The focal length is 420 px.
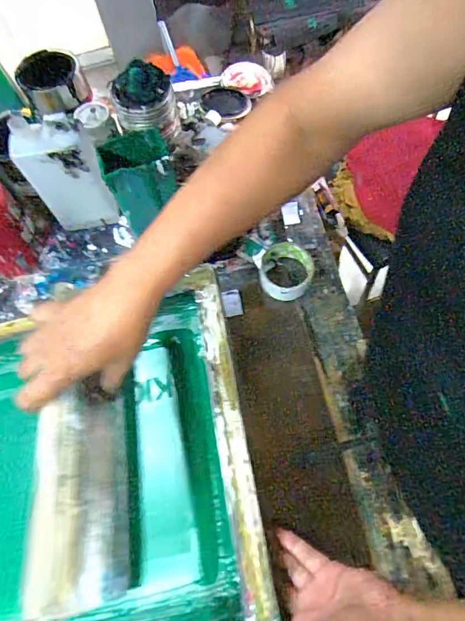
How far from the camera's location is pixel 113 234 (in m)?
0.714

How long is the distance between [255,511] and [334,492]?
0.533ft

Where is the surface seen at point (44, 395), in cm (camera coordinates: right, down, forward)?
(-15.7, 6.6, 37.2)

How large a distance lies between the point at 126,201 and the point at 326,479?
467mm

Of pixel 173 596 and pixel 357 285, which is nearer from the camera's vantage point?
pixel 173 596

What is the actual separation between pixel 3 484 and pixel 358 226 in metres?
0.801

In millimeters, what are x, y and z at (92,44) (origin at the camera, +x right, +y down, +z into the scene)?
(-771, -1477, 2124)

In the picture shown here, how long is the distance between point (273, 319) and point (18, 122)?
46.2 centimetres

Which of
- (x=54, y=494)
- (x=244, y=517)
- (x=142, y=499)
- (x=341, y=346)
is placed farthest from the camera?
(x=341, y=346)

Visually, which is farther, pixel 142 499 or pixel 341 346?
pixel 341 346

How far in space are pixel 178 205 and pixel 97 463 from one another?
24.7 centimetres

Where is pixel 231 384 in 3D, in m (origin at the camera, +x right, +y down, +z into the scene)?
(0.001, 0.082, 0.509)

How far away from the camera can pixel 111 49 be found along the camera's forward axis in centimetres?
195.6

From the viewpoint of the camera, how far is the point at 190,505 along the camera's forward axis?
52.2cm

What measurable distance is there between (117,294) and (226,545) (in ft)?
1.020

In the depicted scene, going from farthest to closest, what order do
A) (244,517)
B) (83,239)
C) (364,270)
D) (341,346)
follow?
(364,270), (83,239), (341,346), (244,517)

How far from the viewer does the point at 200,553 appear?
19.83 inches

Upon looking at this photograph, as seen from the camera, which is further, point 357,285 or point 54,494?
point 357,285

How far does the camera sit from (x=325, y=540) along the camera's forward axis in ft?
1.880

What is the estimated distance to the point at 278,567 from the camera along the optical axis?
0.482 metres

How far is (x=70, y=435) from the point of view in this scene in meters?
0.388

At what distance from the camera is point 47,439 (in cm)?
37.3

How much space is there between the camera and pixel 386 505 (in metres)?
0.571
